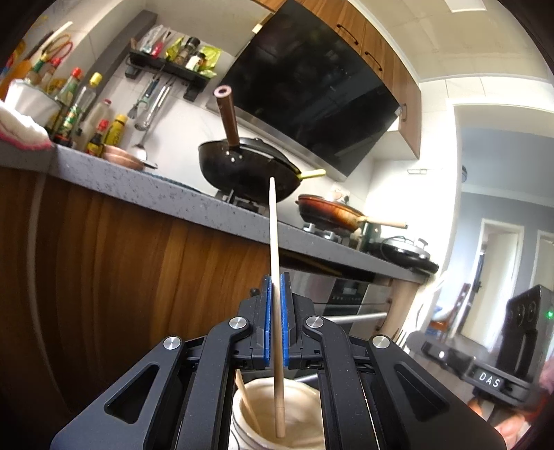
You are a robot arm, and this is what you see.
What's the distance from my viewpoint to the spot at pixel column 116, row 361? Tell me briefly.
The depth is 0.264 metres.
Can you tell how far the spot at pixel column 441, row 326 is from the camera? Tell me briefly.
It's about 1.548 metres away.
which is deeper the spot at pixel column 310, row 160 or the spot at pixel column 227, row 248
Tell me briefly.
Probably the spot at pixel column 310, row 160.
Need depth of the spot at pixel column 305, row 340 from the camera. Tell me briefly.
It's 0.075 metres away.
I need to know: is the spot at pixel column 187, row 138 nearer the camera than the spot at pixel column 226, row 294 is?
No.
